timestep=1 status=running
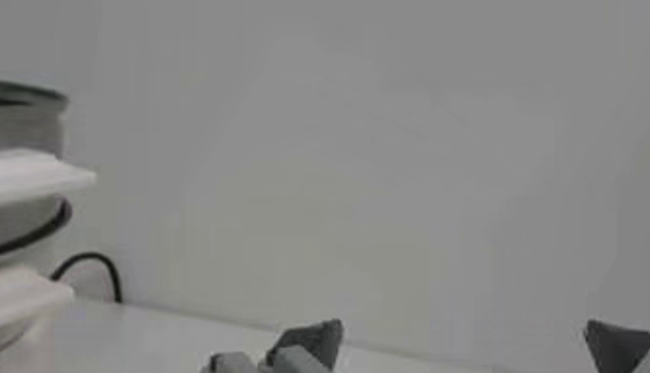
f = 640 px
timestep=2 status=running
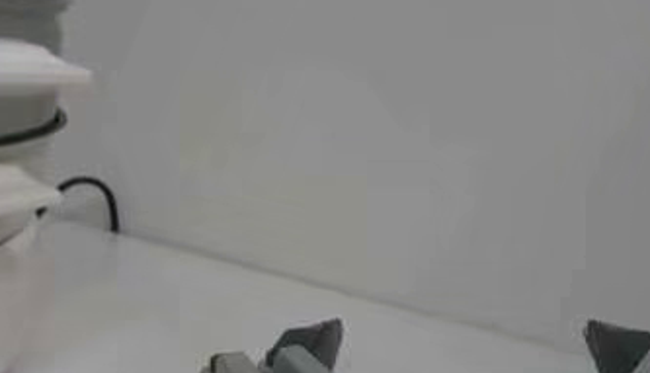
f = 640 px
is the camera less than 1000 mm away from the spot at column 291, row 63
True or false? true
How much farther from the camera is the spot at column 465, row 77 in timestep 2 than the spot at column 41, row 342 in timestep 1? 109 mm
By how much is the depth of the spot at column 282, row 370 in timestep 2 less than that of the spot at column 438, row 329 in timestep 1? 403 mm
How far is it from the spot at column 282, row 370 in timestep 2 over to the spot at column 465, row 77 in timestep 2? approx. 397 mm
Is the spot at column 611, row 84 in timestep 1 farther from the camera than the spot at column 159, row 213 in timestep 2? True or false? false
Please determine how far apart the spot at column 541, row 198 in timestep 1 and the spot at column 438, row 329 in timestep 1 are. approx. 155 mm
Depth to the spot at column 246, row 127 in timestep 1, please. approx. 618 mm
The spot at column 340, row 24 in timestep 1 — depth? approx. 571 mm
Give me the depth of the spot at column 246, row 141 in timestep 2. approx. 612 mm
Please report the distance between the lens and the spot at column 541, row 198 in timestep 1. approx. 528 mm
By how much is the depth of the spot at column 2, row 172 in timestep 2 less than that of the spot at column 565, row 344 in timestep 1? 207 mm
